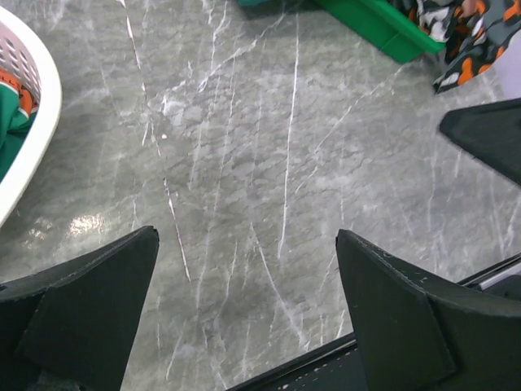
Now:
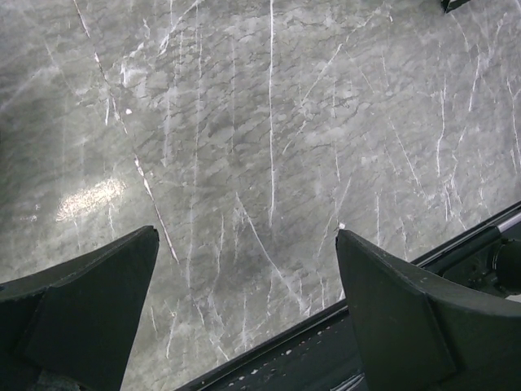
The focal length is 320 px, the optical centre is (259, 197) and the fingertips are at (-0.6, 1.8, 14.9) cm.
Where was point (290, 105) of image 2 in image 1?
[305, 151]
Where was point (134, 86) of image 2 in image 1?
[172, 116]
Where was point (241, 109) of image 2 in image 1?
[262, 148]
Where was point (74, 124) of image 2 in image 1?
[114, 140]
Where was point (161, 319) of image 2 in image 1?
[166, 338]
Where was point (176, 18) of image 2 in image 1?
[215, 65]
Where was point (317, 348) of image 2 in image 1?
[313, 385]
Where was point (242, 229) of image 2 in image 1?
[252, 257]
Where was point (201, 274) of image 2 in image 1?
[210, 296]
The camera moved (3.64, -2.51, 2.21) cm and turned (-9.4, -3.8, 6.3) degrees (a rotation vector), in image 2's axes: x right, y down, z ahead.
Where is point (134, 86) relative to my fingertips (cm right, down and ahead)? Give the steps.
Match in image 1: (172, 116)
Lens distortion: small
With the camera's turn undone = (172, 116) rotated by (9.4, 3.8, -6.3) degrees = (179, 69)
Disparity in x = 179 - 134 = 45 px
Pixels from centre = 179 - 259 = -80 px
Depth = (focal length * move right - pixels from centre * move ahead) / disparity = (320 * 3.64 - (-80) * 2.21) / 45 = (1164.8 - (-176.8)) / 45 = 1341.6 / 45 = 29.8 cm
Right of the camera ~ -11.8 cm
Down from the camera ~ -10.4 cm
Offset = (right, down, depth) - fingertips = (-11.8, -10.4, 29.8) - (-0.6, 1.8, 14.9) = (-11.2, -12.2, 14.9) cm
Between the fingers? no
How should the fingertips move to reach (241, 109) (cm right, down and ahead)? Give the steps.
Match in image 1: (262, 148)
Lens distortion: small
With the camera's turn undone = (262, 148) rotated by (9.4, 3.8, -6.3) degrees = (275, 91)
Disparity in x = 275 - 241 = 34 px
Pixels from centre = 275 - 259 = 16 px
Depth = (focal length * move right - pixels from centre * move ahead) / disparity = (320 * 3.64 - 16 * 2.21) / 34 = (1164.8 - 35.36) / 34 = 1129.44 / 34 = 33.2 cm
Right of the camera = (x - centre x) * depth / focal length = (241 - 259) * 33.2 / 320 = -1.9 cm
Down from the camera = (y - centre y) * depth / focal length = (109 - 197) * 33.2 / 320 = -9.1 cm
Offset = (right, down, depth) - fingertips = (-1.9, -9.1, 33.2) - (-0.6, 1.8, 14.9) = (-1.3, -10.9, 18.3) cm
Between the fingers? no
